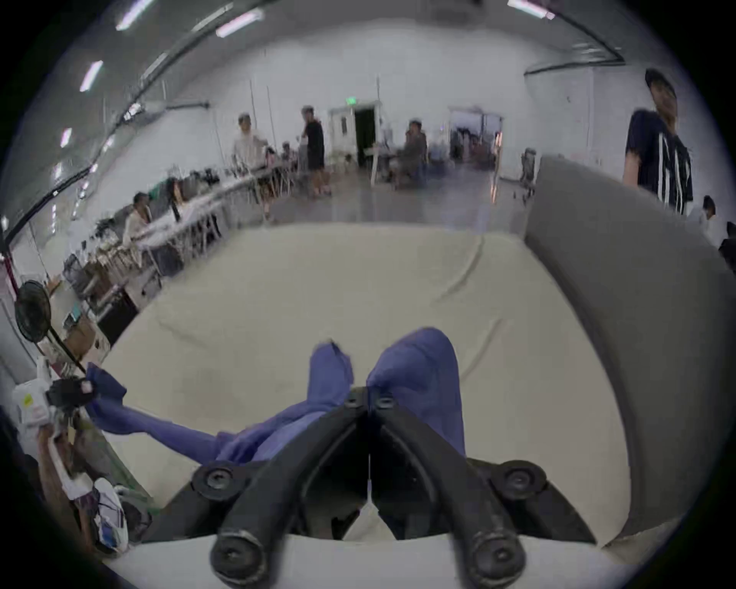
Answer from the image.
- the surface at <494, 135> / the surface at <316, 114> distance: 549cm
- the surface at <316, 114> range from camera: 505cm
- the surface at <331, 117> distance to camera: 509cm
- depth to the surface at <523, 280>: 79cm
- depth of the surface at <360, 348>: 58cm
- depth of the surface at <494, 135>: 472cm
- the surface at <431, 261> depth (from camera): 92cm
